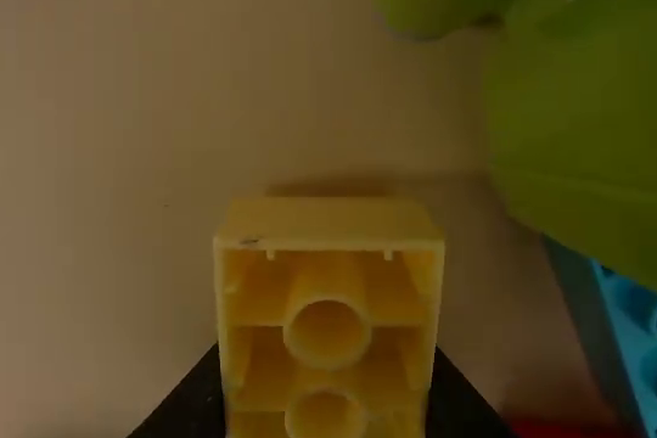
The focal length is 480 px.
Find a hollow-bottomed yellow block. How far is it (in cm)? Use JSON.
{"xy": [326, 222], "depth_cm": 7.3}
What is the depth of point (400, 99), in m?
0.084
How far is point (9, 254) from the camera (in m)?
0.093
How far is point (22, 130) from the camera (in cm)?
8.7
